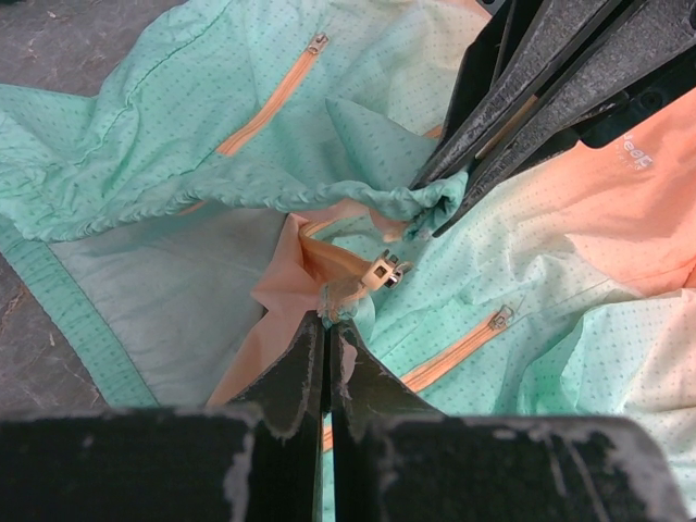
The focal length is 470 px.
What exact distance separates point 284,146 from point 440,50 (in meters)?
0.118

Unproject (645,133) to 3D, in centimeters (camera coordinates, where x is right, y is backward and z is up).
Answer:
(25.2, -40.4, 10.9)

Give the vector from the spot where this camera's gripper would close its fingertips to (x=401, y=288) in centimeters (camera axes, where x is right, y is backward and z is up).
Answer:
(3.7, -12.7, 0.3)

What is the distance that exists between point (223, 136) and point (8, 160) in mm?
111

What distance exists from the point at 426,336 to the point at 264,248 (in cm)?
11.4

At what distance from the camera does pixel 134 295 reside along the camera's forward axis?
9.85 inches

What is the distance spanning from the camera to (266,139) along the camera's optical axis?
0.288 meters

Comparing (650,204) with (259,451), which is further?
(650,204)

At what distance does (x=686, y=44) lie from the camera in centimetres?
11.2

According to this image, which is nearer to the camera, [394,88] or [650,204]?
[394,88]

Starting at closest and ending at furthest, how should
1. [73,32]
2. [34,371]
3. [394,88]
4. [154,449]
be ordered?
[154,449] → [34,371] → [394,88] → [73,32]

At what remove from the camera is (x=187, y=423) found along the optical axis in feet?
0.109

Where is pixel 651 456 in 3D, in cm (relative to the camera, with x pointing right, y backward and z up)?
(2.1, -3.3, -1.3)

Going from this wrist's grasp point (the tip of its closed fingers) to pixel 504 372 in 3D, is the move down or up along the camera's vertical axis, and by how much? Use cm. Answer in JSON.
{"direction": "down", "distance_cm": 5.0}

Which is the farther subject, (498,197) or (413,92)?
(498,197)

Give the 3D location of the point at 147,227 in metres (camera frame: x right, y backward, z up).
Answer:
(-0.114, -0.263, 0.019)

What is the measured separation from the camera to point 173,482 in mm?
30

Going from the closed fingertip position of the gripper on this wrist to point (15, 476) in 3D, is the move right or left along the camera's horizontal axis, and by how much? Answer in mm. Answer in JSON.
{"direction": "left", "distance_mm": 16}

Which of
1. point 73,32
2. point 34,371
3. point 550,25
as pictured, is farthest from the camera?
point 73,32

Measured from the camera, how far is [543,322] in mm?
315

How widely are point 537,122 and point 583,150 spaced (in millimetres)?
294

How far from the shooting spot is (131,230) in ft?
0.852

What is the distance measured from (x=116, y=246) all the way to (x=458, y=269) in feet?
0.669

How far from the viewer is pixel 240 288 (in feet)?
0.913

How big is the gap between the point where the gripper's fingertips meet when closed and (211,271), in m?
0.144

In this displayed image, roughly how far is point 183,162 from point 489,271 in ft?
0.665

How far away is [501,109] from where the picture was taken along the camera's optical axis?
0.122 m
